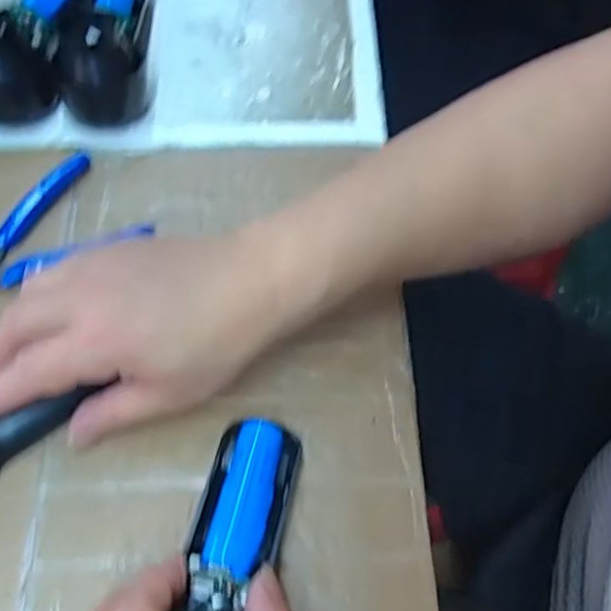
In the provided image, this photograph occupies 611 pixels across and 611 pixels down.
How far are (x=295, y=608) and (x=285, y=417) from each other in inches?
3.78

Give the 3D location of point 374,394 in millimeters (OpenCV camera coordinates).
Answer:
(36, 51, 336)

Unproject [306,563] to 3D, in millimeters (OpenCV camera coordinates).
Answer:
(0, 126, 286)

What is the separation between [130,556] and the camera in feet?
0.93

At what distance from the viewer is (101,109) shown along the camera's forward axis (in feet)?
1.35

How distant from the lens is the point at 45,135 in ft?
1.36

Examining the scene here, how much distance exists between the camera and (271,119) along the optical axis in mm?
438

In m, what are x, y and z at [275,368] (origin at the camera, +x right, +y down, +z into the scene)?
(-0.018, 0.036, 0.336)

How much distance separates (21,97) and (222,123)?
0.13 m

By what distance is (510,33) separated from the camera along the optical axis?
28.89 inches

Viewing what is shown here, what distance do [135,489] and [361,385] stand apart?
13.3 centimetres

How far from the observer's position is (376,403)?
13.13 inches

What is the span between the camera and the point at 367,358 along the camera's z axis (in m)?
0.35

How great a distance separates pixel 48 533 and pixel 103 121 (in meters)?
0.27

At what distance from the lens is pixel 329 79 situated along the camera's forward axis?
1.513ft

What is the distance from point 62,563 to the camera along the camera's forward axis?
276 millimetres

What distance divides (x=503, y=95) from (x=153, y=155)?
0.708 ft
